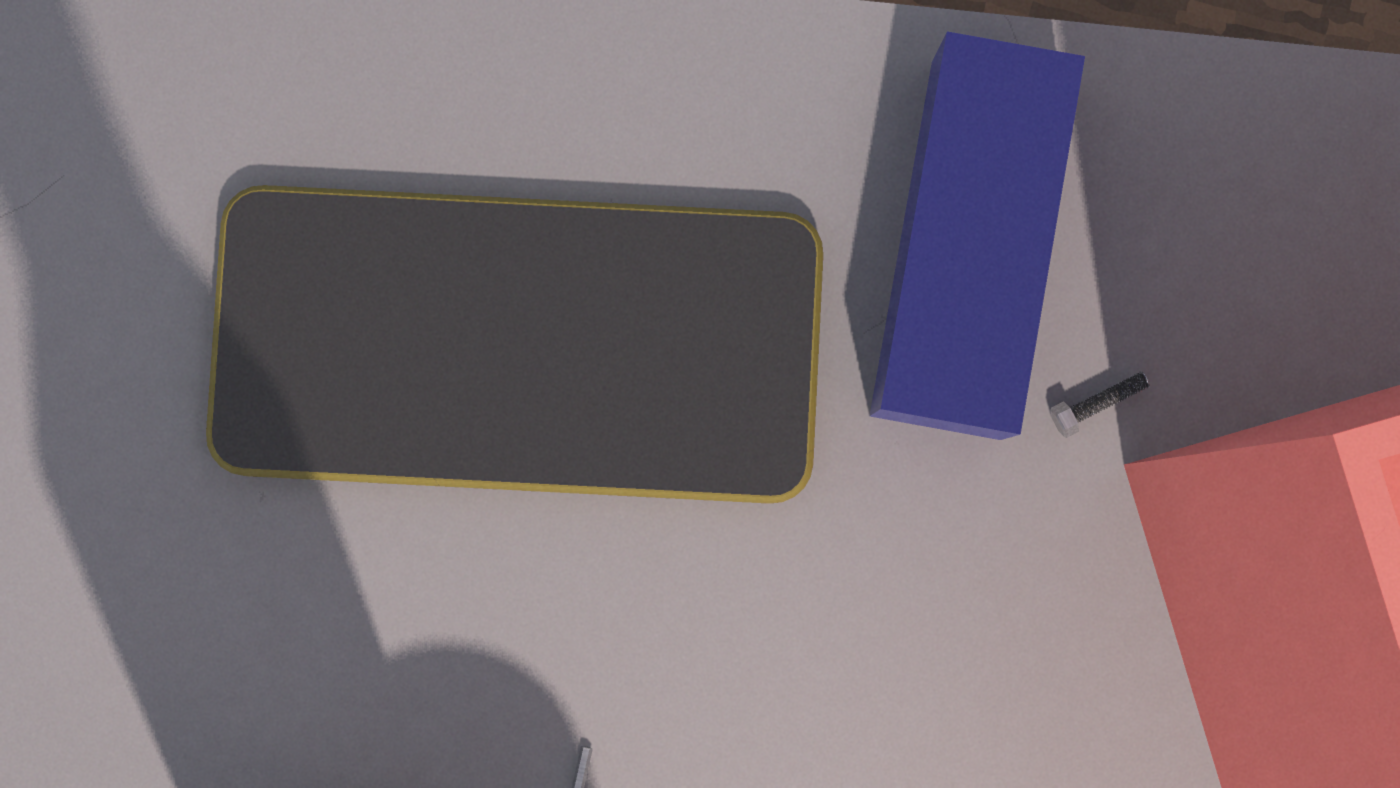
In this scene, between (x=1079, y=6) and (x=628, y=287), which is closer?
(x=628, y=287)

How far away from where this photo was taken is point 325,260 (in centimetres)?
50.7

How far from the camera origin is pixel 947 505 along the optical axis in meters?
0.510

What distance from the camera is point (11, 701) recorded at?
50.7cm

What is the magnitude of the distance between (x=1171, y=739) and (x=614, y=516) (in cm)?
15.9

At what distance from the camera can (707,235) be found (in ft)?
1.663

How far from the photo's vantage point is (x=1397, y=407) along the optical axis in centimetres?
37.7

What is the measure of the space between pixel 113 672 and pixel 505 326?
0.139m

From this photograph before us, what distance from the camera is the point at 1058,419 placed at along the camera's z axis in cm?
50.4

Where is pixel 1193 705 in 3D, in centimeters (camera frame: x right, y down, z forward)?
(13.1, 8.3, 50.7)

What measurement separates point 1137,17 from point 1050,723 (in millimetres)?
1011

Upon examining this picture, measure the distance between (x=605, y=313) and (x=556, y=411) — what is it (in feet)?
0.095

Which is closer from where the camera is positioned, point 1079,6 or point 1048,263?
point 1048,263

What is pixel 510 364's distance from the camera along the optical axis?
505mm

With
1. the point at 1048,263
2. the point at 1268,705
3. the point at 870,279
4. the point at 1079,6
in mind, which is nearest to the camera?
the point at 1268,705

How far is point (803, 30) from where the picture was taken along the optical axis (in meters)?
0.519

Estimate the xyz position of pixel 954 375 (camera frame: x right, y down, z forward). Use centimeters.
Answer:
(6.4, -0.5, 48.0)

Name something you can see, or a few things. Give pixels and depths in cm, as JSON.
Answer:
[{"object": "bolt", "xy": [1095, 404], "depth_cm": 50.6}, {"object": "block", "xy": [977, 237], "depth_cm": 48.3}]
